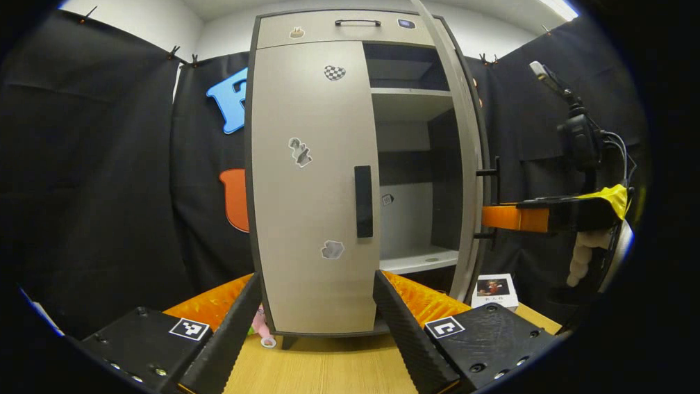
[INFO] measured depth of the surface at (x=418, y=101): 0.473 meters.
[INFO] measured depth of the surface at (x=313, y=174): 0.409 meters.
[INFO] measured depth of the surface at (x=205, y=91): 0.777 meters.
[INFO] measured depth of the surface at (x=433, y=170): 0.703 meters.
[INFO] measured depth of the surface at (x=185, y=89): 0.736 meters.
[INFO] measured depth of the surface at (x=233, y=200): 0.842 meters.
